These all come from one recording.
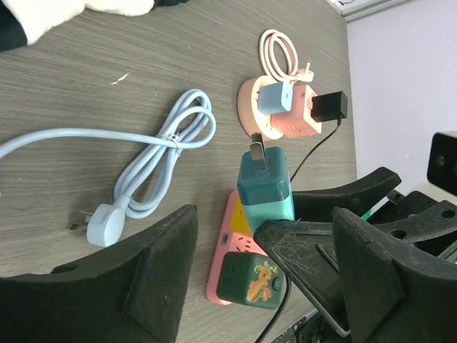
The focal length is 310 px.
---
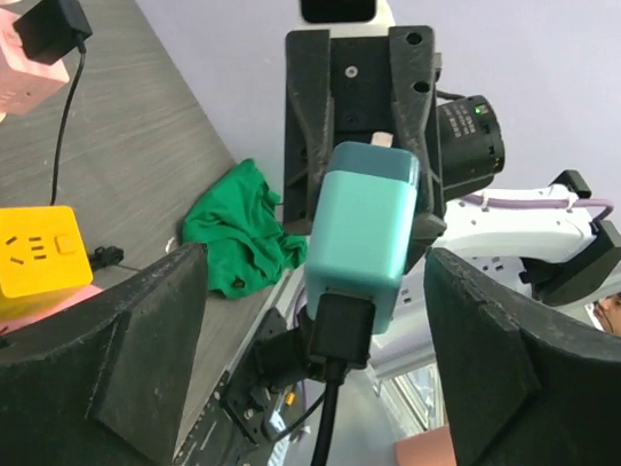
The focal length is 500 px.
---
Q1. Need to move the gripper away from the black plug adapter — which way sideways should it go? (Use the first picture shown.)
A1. left

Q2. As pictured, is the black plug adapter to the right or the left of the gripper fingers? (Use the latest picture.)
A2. left

